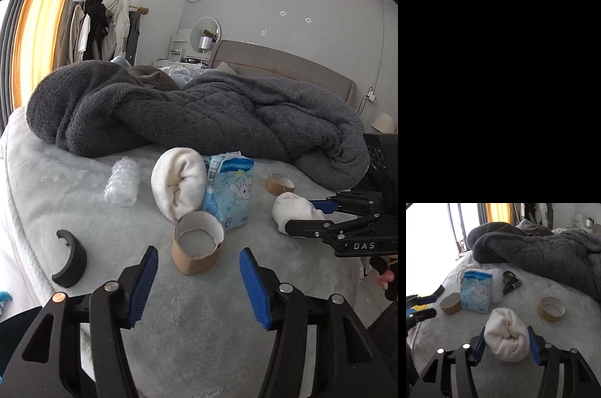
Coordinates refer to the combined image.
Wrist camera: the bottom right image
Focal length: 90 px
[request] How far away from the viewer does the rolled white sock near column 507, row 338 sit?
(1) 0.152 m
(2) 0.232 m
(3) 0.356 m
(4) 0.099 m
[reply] 4
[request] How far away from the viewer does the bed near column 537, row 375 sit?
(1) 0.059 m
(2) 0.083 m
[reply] 2
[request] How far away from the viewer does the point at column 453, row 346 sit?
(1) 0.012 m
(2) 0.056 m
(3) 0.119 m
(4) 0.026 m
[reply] 3
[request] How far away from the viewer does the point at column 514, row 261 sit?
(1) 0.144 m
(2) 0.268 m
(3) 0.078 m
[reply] 2
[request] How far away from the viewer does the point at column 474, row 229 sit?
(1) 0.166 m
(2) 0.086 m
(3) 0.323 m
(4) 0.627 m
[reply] 3
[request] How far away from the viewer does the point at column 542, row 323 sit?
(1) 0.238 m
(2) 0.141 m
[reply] 2
